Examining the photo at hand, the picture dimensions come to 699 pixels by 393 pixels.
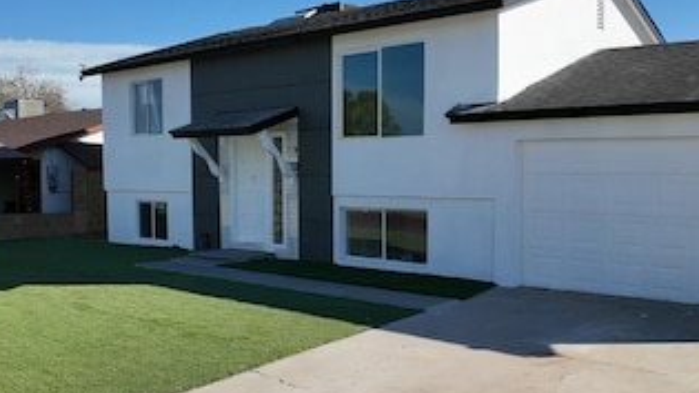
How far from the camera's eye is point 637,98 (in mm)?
11047

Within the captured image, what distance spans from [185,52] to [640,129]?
1037cm

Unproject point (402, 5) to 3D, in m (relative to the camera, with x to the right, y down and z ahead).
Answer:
(1.02, -3.68, 14.80)

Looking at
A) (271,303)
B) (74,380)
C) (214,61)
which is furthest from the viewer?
(214,61)

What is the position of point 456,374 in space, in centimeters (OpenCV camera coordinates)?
(104, 174, 726)

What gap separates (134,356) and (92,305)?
10.5ft

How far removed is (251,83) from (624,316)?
935 cm

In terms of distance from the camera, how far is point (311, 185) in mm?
15000

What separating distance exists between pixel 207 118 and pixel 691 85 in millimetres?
9844

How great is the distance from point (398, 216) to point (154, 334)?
240 inches

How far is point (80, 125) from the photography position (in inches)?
1037

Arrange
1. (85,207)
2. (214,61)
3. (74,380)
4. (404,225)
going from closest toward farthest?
(74,380)
(404,225)
(214,61)
(85,207)

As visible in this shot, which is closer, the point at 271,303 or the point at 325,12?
the point at 271,303

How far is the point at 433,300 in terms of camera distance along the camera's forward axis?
11.1 metres

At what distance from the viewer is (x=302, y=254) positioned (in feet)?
50.1

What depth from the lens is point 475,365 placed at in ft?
24.9

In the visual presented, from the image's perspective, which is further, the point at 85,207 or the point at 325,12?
the point at 85,207

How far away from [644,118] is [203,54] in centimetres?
981

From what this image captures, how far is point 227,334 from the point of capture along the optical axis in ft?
29.1

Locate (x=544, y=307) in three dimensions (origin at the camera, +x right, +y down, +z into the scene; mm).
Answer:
(2739, 1569, 10531)

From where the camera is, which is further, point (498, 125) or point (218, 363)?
point (498, 125)

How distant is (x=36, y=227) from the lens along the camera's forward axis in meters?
21.9

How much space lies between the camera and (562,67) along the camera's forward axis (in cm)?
1432
